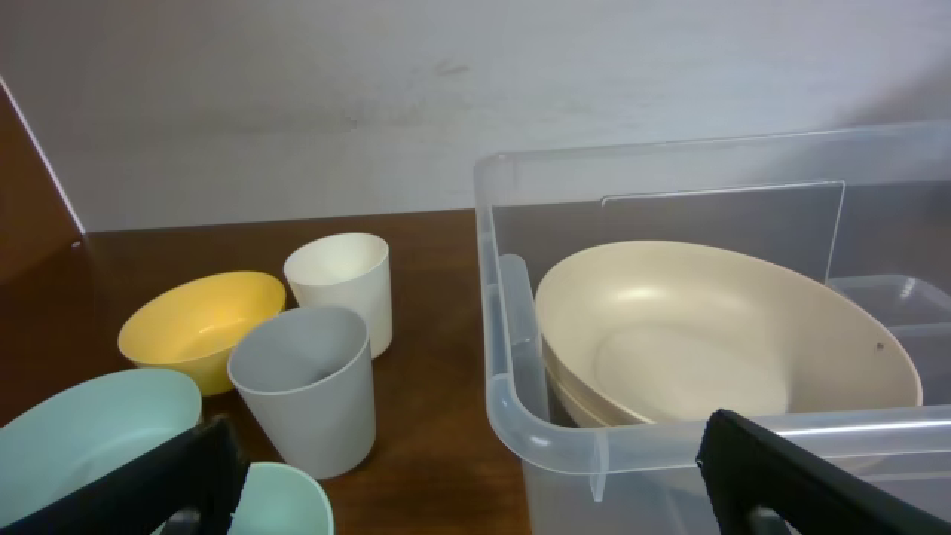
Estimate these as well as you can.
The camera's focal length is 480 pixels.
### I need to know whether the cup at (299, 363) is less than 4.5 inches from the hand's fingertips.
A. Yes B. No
B

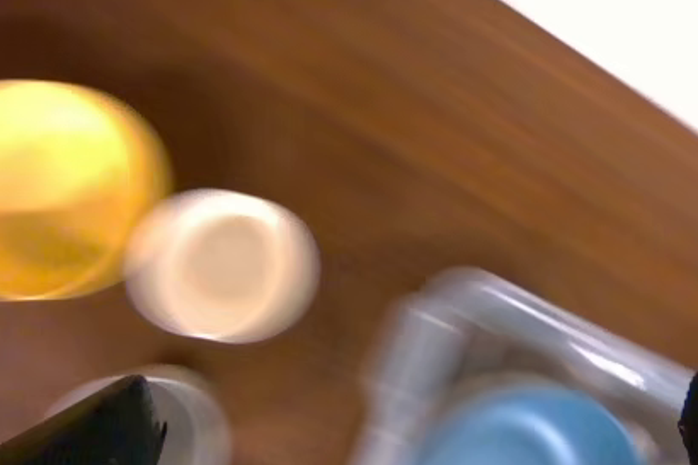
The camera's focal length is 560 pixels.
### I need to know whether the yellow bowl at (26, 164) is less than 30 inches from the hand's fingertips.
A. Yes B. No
A

